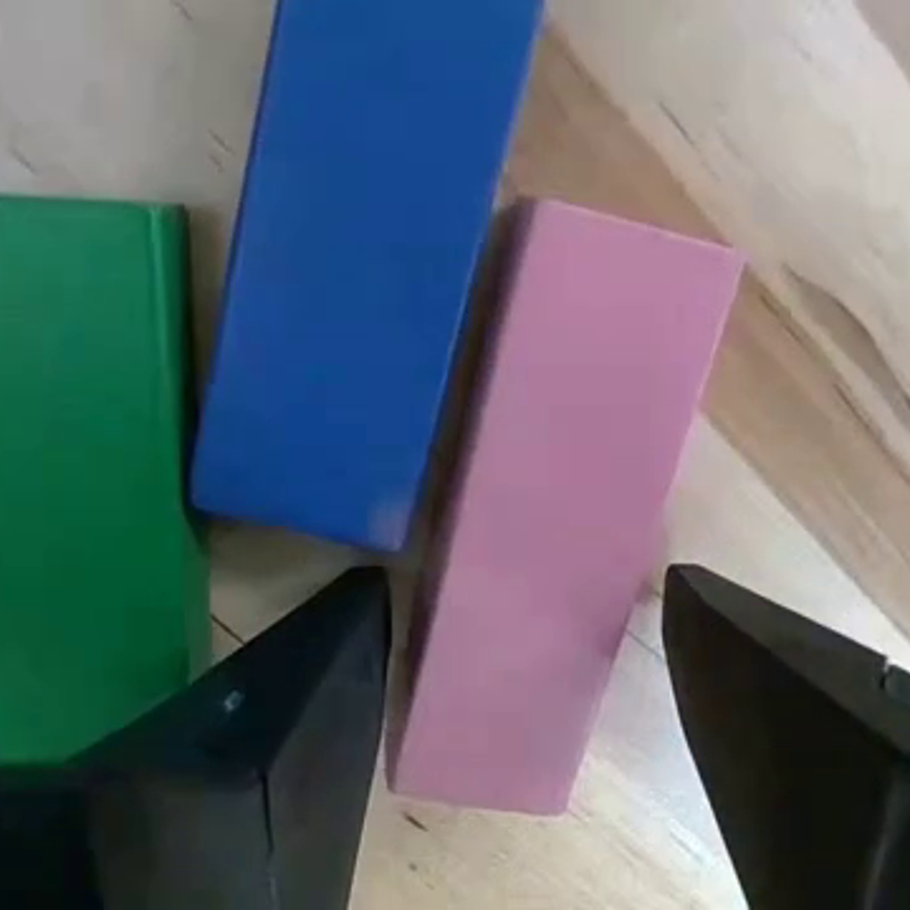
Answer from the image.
Prompt: If the green block at pixel (51,276) were slid sideways to the farther side edge of the photo, which edge would it reach, right or left?
Response: Right

Prompt: Which side of the blue block at pixel (393,84) is the green block at pixel (51,276) not on, right or left?
Response: Right

Prompt: Picture this frame reflected across its vertical center line. On which side of the blue block at pixel (393,84), right or left, does the pink block at pixel (625,289) land?
Response: Left

